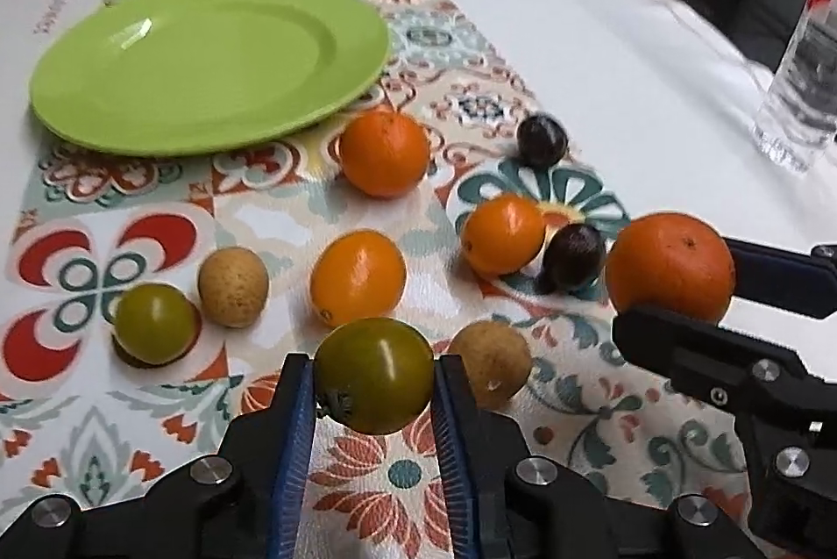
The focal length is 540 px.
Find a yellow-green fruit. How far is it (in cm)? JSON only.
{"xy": [235, 284], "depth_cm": 17.7}
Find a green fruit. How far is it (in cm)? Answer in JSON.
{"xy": [376, 363], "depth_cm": 10.9}
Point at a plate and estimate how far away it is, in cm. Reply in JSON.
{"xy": [225, 62], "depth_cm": 30.8}
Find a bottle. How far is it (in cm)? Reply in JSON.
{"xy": [819, 82], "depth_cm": 24.8}
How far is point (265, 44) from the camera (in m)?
0.32
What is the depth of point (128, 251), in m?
0.21
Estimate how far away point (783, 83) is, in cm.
27.7
